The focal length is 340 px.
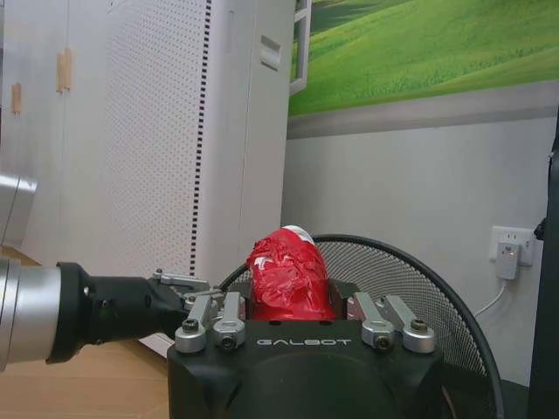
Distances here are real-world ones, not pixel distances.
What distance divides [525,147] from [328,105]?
0.58 meters

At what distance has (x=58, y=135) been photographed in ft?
4.73

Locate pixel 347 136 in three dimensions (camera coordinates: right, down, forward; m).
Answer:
(0.235, -0.242, 1.112)

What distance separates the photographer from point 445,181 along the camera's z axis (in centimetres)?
91.6

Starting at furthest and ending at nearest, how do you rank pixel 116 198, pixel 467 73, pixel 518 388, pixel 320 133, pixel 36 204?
pixel 36 204, pixel 320 133, pixel 116 198, pixel 467 73, pixel 518 388

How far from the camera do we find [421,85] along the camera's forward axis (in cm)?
95.4

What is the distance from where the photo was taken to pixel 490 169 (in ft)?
2.78

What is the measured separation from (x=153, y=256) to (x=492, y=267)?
0.86 meters

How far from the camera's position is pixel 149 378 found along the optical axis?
85.1 centimetres

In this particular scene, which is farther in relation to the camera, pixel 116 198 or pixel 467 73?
pixel 116 198

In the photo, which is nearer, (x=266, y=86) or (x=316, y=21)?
(x=266, y=86)

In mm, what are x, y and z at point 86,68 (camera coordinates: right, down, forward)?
(-697, -526, 1252)

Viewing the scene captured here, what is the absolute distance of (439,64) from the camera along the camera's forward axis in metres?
0.92

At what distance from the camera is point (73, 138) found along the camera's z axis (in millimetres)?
1327

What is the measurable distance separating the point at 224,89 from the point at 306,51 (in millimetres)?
569

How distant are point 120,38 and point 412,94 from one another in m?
0.89

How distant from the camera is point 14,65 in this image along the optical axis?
189.2 cm
